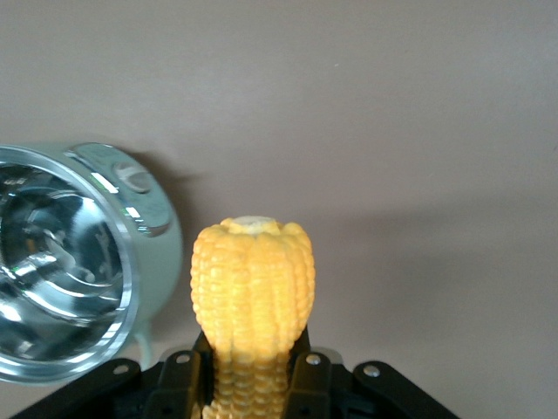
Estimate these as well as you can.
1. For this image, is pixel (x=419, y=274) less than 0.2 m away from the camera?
no
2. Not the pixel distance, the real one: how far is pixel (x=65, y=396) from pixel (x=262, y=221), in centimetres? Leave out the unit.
8.4
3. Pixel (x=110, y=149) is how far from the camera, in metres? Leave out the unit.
0.356
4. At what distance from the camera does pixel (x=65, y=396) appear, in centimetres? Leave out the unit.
9.7
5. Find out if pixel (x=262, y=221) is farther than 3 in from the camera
yes
